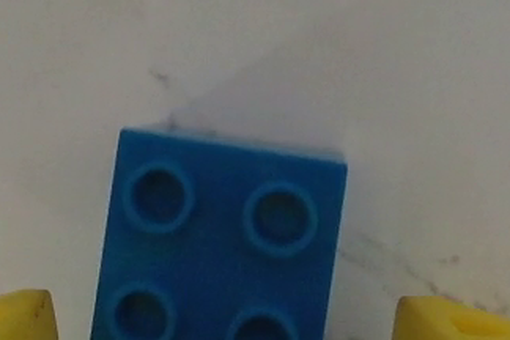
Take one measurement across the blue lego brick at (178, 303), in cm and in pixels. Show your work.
Actual size ≈ 3.0 cm
Edge pixels: (98, 292), (323, 324)
Size in the image = √((323 - 98)² + (324 - 292)²) = 227 px
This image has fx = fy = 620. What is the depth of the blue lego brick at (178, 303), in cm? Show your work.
Distance = focal length × actual size / size in the image = 620 × 3.0 / 227 = 8.2 cm
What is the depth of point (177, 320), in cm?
8.1
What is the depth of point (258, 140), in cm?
10.2
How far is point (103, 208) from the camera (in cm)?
10.6
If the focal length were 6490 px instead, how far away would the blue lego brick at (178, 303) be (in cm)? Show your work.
Distance = focal length × actual size / size in the image = 6490 × 3.0 / 227 = 85.8 cm
